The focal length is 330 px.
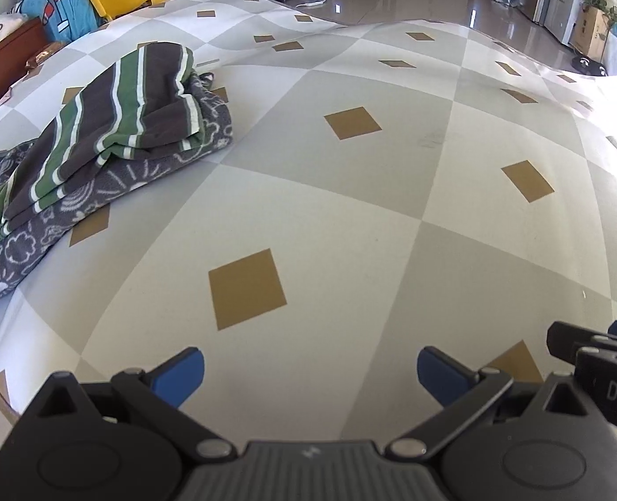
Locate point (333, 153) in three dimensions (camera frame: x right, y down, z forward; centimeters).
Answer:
(2.1, -8.3, 27.1)

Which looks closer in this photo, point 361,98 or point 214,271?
point 214,271

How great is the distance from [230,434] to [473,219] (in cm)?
21.7

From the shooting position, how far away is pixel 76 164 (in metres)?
0.21

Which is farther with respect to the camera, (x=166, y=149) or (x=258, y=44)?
(x=258, y=44)

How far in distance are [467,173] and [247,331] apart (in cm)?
21.5

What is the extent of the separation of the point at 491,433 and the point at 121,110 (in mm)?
349

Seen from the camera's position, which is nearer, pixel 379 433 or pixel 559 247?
pixel 379 433

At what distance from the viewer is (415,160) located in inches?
10.34

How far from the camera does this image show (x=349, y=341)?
177mm

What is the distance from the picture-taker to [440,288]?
193mm

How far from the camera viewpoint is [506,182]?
0.805 ft

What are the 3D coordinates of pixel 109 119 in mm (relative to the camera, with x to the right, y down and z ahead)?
(-193, -131, 260)

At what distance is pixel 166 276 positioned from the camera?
0.21 metres

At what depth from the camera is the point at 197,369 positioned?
126 millimetres

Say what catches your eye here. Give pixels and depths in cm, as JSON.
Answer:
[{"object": "folded grey patterned fleece garment", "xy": [38, 230], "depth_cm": 22.0}, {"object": "checked tablecloth", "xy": [347, 199], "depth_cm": 23.9}]

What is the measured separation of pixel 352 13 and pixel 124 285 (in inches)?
72.73

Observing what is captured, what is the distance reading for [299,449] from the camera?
0.06 metres
